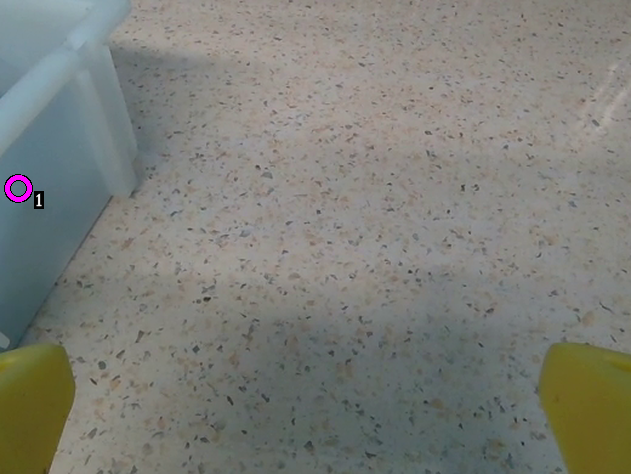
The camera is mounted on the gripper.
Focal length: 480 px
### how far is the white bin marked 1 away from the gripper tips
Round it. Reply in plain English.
Right now, the white bin marked 1 is 0.11 meters from the gripper tips.

